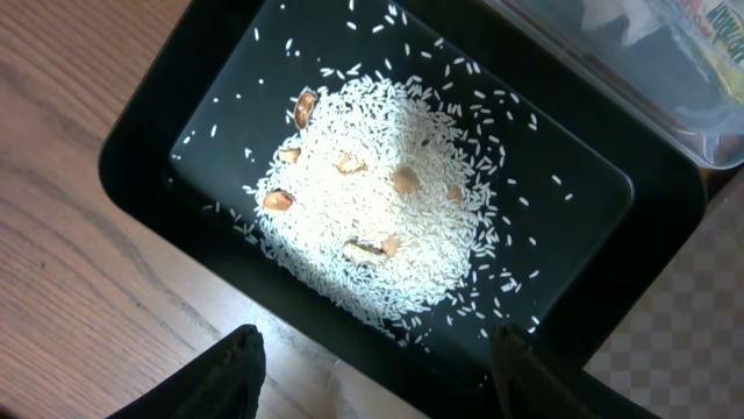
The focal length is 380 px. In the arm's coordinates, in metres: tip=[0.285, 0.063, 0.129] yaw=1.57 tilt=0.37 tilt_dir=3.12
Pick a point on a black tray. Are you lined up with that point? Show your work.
Black tray: at (581, 234)
Spot straight below the gripper: (371, 246)
Offset right in the picture ≈ 0.129 m
Offset up in the picture ≈ 0.009 m
Picture right, in the arm's axes = (cos(yaw), sin(yaw)) = (cos(1.57), sin(1.57)) = (0.001, 1.000)
Picture up, in the arm's axes = (-sin(yaw), cos(yaw)) = (-1.000, 0.001)
Move = offset right × picture right + offset up × picture up = 0.129 × (0.001, 1.000) + 0.009 × (-1.000, 0.001) = (-0.009, 0.129) m
Target = tip + move = (0.285, 0.063) + (-0.009, 0.129) = (0.276, 0.192) m
Length of the move = √((-0.009)² + 0.129²) = 0.129 m
Lined up (within 0.02 m)? 0.129 ≥ 0.02, so no
